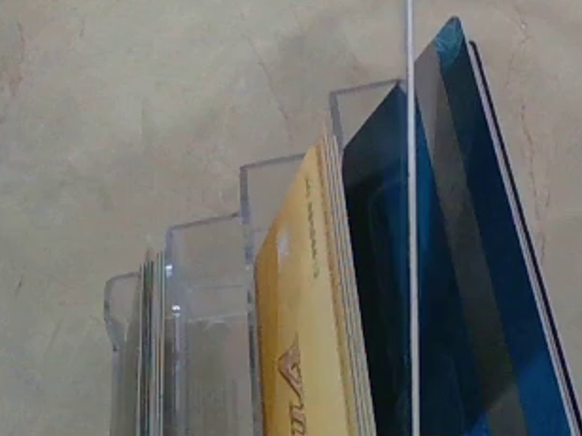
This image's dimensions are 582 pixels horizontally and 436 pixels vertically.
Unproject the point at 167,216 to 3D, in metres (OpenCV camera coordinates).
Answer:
(-0.042, -0.001, 0.271)

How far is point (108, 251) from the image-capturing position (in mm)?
268

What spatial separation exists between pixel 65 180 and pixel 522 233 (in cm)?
20.9

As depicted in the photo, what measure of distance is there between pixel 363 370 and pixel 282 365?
4.0cm

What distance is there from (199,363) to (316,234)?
100mm

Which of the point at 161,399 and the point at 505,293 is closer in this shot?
the point at 505,293

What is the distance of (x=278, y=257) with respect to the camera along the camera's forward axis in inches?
6.99

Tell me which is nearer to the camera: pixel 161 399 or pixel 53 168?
pixel 161 399

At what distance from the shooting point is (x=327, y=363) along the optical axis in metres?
0.14

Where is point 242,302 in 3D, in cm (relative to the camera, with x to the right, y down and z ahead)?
(-1.5, 2.7, 24.5)

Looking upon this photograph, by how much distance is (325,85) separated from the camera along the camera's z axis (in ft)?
0.95

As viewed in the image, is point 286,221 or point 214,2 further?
point 214,2

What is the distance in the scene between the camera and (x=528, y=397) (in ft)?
0.35

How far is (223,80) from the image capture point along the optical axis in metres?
0.30

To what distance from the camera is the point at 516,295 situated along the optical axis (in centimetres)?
11.4

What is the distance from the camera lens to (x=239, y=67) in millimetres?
303

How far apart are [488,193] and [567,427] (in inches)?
1.66
